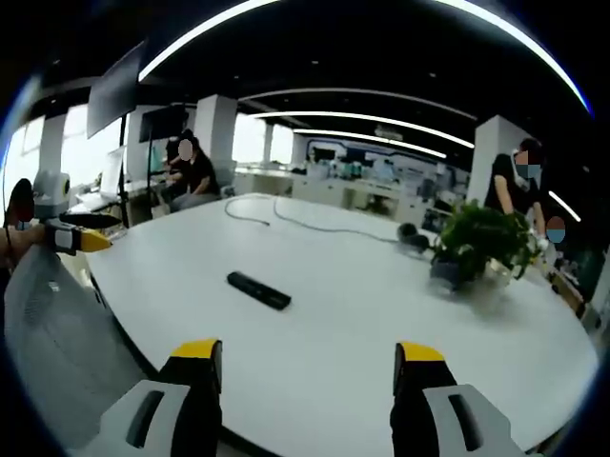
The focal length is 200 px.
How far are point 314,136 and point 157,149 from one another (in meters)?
4.362

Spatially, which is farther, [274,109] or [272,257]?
[274,109]

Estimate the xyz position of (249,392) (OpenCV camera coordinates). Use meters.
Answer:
(-0.070, 0.186, 0.194)

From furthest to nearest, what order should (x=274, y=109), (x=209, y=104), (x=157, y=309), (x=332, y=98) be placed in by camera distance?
(x=274, y=109), (x=332, y=98), (x=209, y=104), (x=157, y=309)

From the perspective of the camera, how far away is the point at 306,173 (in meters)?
3.136

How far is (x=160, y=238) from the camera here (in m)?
0.545

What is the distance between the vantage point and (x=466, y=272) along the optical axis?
400 millimetres

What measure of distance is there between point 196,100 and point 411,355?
4.444 meters

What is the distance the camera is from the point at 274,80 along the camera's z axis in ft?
8.731

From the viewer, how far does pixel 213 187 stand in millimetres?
1984

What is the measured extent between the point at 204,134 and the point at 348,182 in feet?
8.687

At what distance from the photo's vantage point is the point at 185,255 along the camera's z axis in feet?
1.565

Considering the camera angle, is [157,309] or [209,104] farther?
[209,104]

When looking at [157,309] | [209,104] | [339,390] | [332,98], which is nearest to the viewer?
[339,390]

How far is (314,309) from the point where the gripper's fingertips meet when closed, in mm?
246

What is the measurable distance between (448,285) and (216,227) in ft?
2.529

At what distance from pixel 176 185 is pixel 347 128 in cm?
428.3

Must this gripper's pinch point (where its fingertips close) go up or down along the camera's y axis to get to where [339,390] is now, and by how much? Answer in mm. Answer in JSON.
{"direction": "down", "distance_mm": 137}

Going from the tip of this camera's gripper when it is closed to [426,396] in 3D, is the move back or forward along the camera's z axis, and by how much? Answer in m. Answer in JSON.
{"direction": "back", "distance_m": 0.078}

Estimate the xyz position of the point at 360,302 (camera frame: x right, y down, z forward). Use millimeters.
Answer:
(114, 121, 394)

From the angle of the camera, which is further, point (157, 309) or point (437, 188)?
point (437, 188)

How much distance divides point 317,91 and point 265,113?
1.597 metres

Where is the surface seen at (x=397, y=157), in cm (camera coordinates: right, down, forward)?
(225.9, -211.8, 424.0)

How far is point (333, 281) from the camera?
0.460 metres

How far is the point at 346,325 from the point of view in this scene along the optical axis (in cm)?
33.2

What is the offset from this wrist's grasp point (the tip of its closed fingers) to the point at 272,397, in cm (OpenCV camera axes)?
(-5.2, 13.4, 6.6)

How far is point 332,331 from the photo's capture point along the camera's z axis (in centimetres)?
31.4
